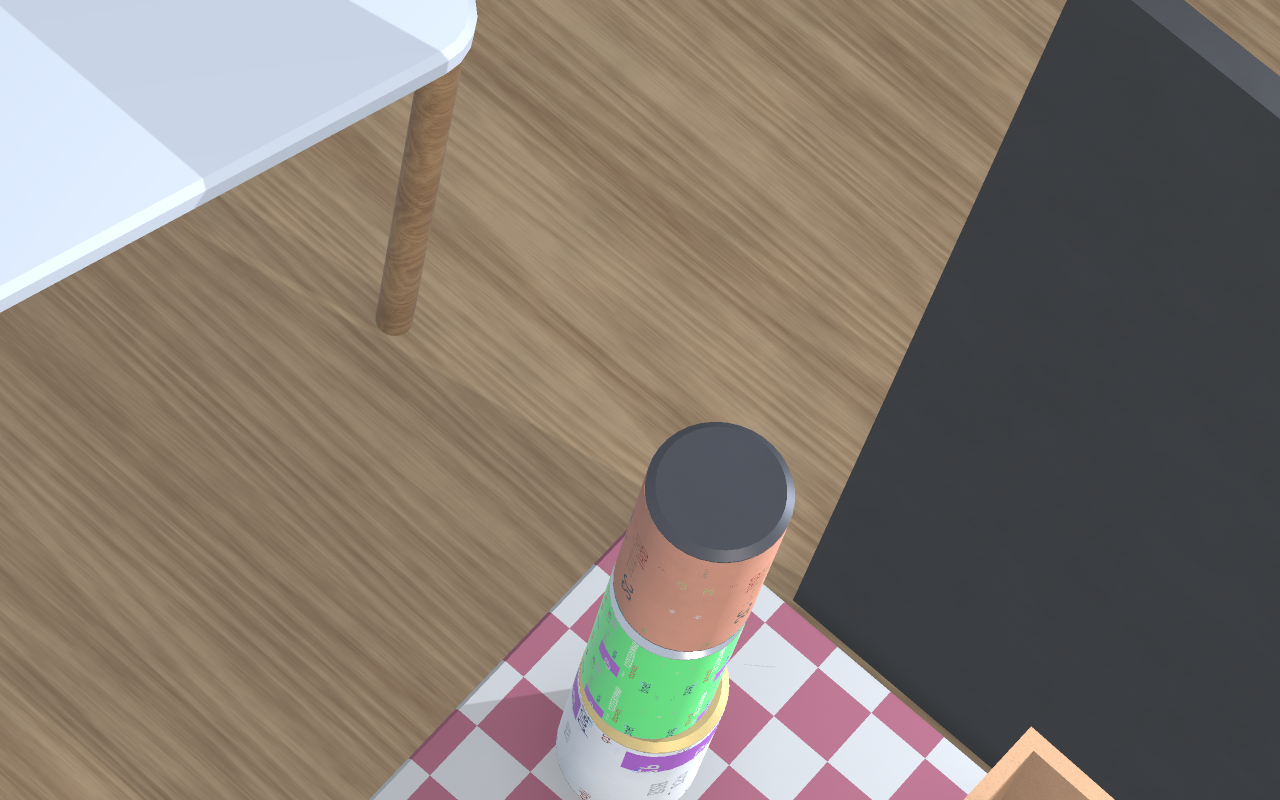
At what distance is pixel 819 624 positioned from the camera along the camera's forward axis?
3090 mm

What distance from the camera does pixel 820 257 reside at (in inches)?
126.30

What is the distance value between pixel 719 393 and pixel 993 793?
1126mm

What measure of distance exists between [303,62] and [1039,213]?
52.4cm

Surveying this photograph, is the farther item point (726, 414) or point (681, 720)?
point (726, 414)

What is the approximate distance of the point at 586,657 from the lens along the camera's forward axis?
203.3 centimetres

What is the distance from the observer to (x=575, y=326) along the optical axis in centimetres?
315.9

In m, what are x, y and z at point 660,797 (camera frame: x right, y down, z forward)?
(0.010, 0.199, 2.122)

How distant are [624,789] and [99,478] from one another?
3.416 feet

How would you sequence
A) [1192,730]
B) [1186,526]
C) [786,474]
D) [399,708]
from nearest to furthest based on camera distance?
[786,474]
[1186,526]
[1192,730]
[399,708]

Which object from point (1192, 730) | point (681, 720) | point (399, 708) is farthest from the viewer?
point (399, 708)

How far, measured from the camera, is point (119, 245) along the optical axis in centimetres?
265.4

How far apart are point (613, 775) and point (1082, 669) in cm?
81.0

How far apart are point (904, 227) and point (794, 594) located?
316mm

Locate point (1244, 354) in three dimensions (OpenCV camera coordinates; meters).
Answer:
(0.342, -0.026, 2.399)

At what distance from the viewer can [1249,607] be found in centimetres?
261.2

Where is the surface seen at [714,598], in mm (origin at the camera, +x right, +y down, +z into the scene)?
(33, 88, 1871)

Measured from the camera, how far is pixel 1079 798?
206.2 cm

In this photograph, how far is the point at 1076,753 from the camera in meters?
2.943

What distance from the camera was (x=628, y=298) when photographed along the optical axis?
317.4 centimetres

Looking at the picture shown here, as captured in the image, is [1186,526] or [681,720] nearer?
[681,720]

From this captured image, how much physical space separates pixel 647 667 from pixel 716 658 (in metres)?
0.032

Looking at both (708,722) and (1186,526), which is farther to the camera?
(1186,526)
